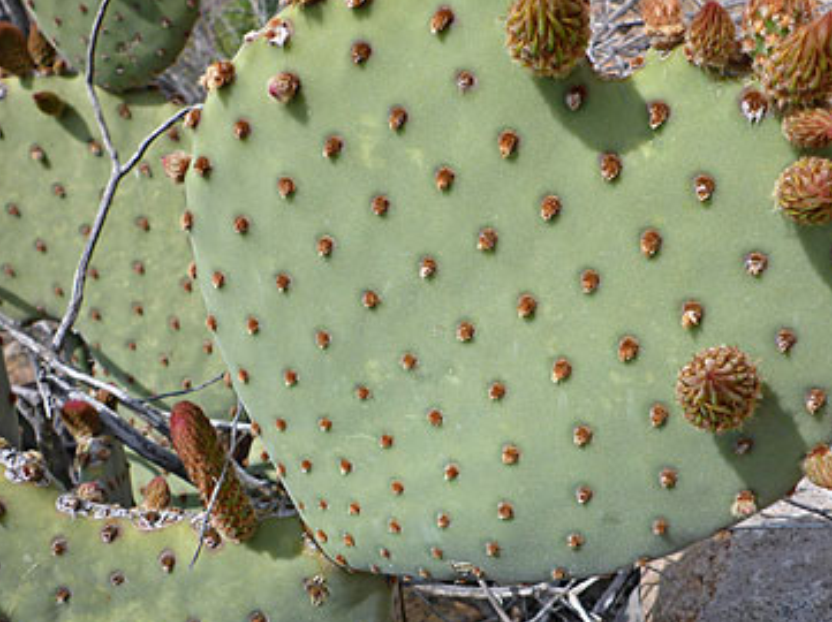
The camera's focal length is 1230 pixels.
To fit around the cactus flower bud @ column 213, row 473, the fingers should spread 1.1 cm.
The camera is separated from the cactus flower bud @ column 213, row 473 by 31.3 cm.
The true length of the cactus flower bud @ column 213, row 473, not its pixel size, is 3.9 cm.
